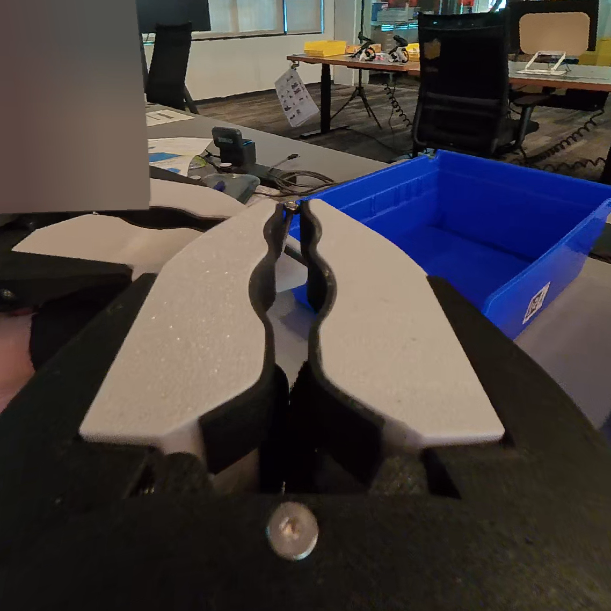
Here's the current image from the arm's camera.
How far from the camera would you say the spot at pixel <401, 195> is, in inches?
20.9 inches
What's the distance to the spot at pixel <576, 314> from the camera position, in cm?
43.9 centimetres
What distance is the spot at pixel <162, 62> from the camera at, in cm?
209.9 centimetres
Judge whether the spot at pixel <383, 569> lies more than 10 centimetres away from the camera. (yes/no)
no
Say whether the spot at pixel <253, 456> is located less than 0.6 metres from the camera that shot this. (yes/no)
yes
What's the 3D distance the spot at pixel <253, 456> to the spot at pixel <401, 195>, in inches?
14.2 inches
